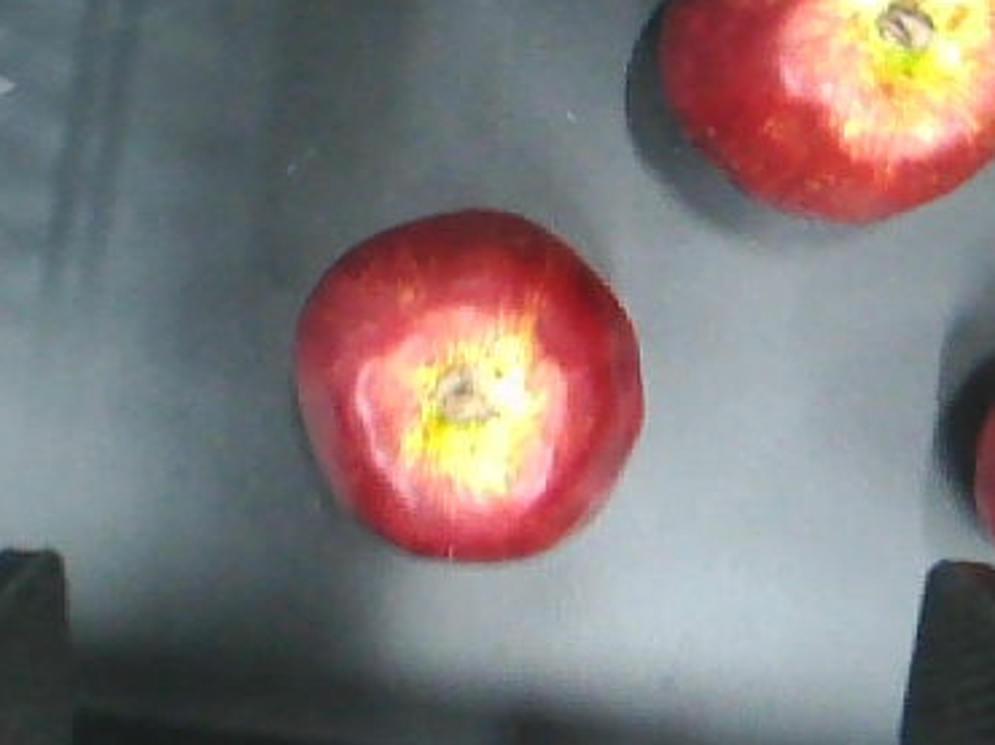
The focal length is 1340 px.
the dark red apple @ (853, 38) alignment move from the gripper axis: right by 0.065 m, then up by 0.030 m
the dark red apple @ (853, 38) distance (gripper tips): 0.169 m
